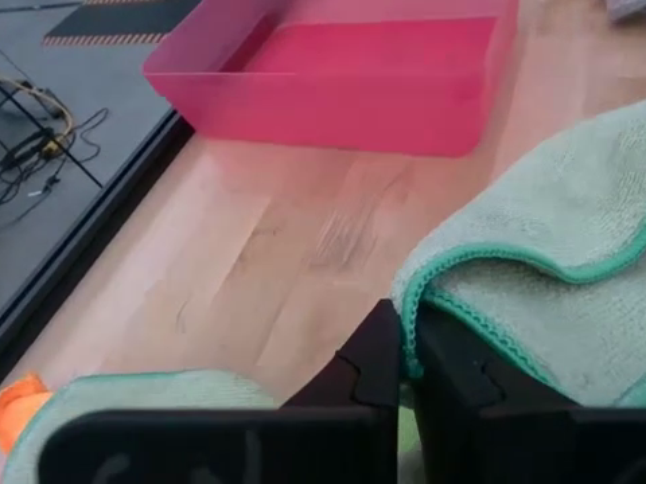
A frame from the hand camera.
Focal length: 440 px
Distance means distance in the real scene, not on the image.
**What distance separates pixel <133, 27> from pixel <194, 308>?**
That's roughly 322.3 centimetres.

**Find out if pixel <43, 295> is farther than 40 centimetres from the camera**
no

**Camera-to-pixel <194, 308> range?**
I'd estimate 27.0 centimetres.

